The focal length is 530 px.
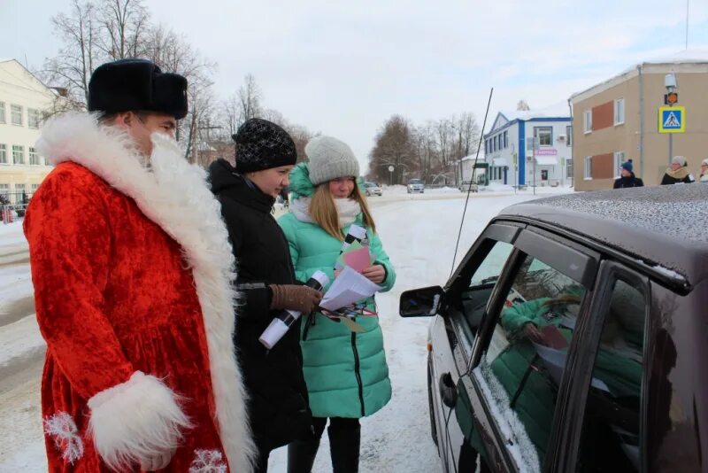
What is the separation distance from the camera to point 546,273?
1660 mm

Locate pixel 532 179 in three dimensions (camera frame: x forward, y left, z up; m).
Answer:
(56.53, -19.15, 6.13)

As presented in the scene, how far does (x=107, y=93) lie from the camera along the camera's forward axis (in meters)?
1.48

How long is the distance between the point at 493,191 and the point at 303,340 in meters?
49.5

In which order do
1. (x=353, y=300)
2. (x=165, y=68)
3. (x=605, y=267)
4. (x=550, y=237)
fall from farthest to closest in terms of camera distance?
(x=165, y=68), (x=353, y=300), (x=550, y=237), (x=605, y=267)

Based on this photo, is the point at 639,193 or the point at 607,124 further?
the point at 607,124

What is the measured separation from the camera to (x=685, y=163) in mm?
8922

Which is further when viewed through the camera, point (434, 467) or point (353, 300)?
point (434, 467)

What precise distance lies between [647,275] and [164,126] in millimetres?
1342

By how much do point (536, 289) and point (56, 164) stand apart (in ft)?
4.94

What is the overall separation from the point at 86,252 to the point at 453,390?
4.45 ft

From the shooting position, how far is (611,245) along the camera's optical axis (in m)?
1.16

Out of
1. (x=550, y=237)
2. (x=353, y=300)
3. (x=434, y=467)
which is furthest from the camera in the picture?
(x=434, y=467)

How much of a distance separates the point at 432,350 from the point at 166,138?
174 centimetres

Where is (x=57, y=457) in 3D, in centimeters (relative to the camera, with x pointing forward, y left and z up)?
(138, 78, -58)

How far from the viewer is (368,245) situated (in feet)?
8.41

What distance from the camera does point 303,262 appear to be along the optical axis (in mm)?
2520

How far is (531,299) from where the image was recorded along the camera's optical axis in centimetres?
181

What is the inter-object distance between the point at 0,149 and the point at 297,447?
4778 centimetres

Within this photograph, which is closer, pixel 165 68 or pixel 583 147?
pixel 165 68

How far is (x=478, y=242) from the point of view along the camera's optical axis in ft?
8.18

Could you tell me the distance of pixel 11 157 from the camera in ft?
137

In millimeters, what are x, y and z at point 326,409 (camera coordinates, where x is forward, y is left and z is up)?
(2363, 125, -777)
